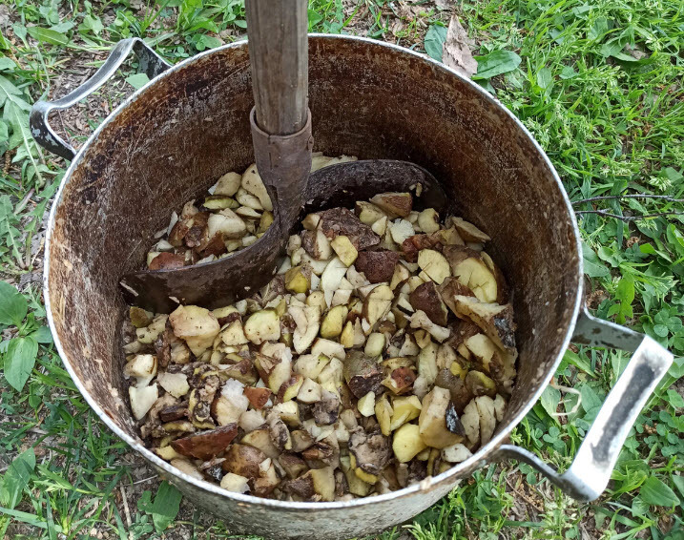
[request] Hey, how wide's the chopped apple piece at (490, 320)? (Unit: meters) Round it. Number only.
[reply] 0.03
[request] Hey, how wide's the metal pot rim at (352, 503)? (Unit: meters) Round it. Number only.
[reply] 0.32
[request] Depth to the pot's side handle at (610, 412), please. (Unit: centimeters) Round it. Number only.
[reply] 55
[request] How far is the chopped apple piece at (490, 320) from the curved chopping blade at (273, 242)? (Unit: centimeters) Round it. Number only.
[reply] 19
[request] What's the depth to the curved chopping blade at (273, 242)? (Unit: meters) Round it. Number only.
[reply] 0.74
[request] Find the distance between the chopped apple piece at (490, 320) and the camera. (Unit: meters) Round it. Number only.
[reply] 0.71
